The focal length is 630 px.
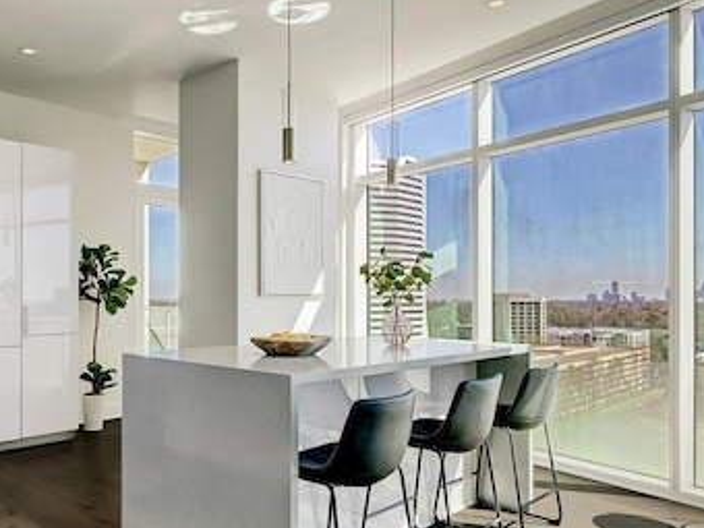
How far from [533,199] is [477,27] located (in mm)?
1263

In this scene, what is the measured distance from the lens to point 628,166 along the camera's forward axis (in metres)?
4.48

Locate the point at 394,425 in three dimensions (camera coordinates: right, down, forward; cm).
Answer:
(14, 57, 229)

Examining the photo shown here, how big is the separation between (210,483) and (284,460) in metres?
0.43

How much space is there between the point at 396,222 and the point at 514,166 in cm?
119

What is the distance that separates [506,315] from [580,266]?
0.66 metres

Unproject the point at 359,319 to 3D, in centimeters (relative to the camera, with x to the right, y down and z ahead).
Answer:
(3, 54, 611)

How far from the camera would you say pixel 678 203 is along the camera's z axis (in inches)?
165

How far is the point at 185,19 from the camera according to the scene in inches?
159

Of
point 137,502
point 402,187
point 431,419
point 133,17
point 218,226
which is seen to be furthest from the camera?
point 402,187

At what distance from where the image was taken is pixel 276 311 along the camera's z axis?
503 centimetres

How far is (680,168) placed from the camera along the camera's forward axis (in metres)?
4.19

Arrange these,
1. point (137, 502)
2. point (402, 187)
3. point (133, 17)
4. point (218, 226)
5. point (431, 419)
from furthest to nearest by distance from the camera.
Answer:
point (402, 187) > point (218, 226) > point (133, 17) > point (431, 419) > point (137, 502)

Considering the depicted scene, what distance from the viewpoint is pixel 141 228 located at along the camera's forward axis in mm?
6096

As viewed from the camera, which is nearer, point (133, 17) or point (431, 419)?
point (431, 419)

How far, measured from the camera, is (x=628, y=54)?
4.52 meters

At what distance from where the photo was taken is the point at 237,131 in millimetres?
4732

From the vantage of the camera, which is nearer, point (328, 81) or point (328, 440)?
point (328, 440)

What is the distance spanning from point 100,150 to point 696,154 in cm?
468

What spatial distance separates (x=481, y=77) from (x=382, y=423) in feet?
11.9

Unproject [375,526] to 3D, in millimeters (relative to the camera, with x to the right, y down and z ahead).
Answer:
(97, 1251, 3029)

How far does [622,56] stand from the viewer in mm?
4542

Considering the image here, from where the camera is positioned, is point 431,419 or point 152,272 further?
point 152,272
